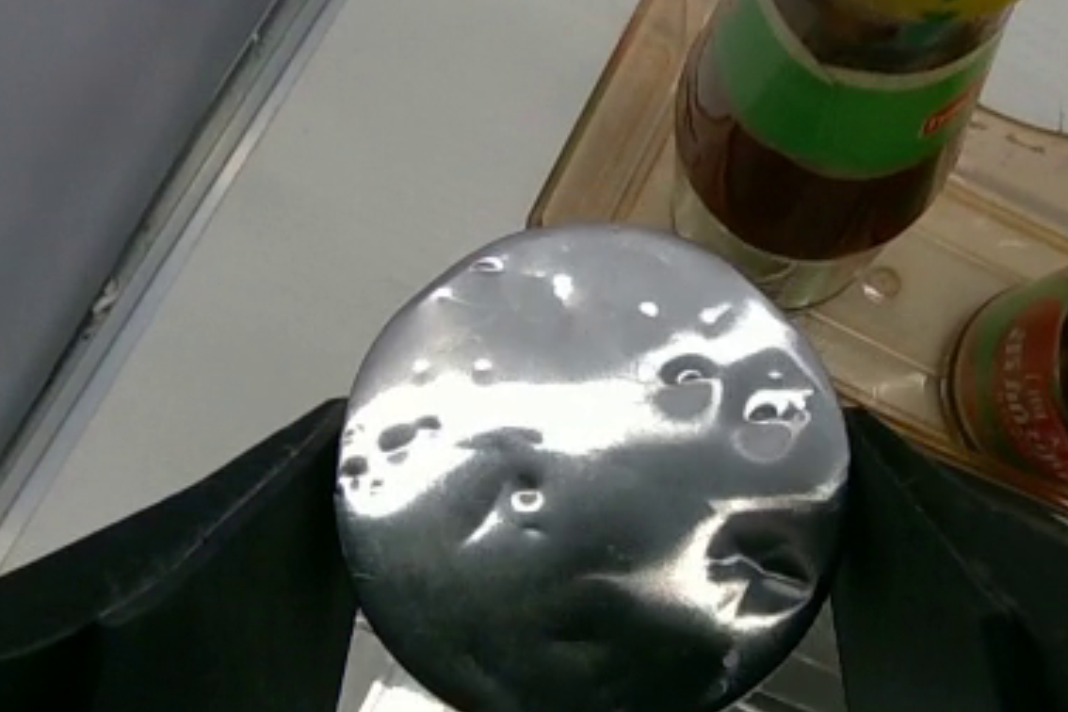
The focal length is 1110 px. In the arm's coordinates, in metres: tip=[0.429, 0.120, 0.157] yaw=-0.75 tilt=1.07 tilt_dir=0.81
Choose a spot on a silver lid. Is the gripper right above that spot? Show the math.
Silver lid: pixel (591, 453)
Going straight down, the gripper lands at: (600, 429)
Error right in the image ≈ -0.001 m
Error up in the image ≈ -0.005 m
Image right, in the arm's axes = (cos(yaw), sin(yaw)) = (cos(-0.75), sin(-0.75)) = (0.732, -0.682)
Image up, in the arm's axes = (-sin(yaw), cos(yaw)) = (0.682, 0.732)
Move = error right * image right + error up * image up = -0.001 * (0.732, -0.682) + (-0.005) * (0.682, 0.732) = (-0.004, -0.003) m
Target = tip + move = (0.429, 0.120) + (-0.004, -0.003) = (0.425, 0.117) m
Distance to move = sqrt((-0.004)^2 + (-0.003)^2) = 0.005 m
Lined up (within 0.02 m)? 0.005 < 0.02, so yes
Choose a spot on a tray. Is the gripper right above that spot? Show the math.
Tray: pixel (1032, 202)
Going straight down, the gripper lands at: (600, 429)
Error right in the image ≈ 0.108 m
Error up in the image ≈ 0.068 m
Image right, in the arm's axes = (cos(yaw), sin(yaw)) = (cos(-0.75), sin(-0.75)) = (0.732, -0.682)
Image up, in the arm's axes = (-sin(yaw), cos(yaw)) = (0.682, 0.732)
Move = error right * image right + error up * image up = 0.108 * (0.732, -0.682) + 0.068 * (0.682, 0.732) = (0.125, -0.024) m
Target = tip + move = (0.429, 0.120) + (0.125, -0.024) = (0.554, 0.096) m
Distance to move = sqrt(0.125^2 + (-0.024)^2) = 0.127 m
Lined up (within 0.02 m)? 0.127 >= 0.02, so no
